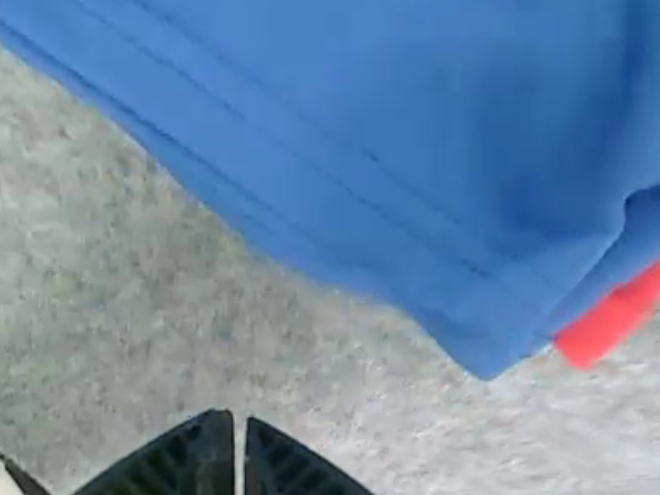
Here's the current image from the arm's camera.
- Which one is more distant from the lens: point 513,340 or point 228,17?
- point 513,340
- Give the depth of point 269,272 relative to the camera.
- about 20.9 cm
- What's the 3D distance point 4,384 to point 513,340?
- about 15.1 cm
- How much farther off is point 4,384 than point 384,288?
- about 6.4 cm
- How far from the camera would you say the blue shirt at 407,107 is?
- about 14.1 cm
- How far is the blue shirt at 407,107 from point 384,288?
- about 3.7 cm
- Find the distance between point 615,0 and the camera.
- about 13.7 cm
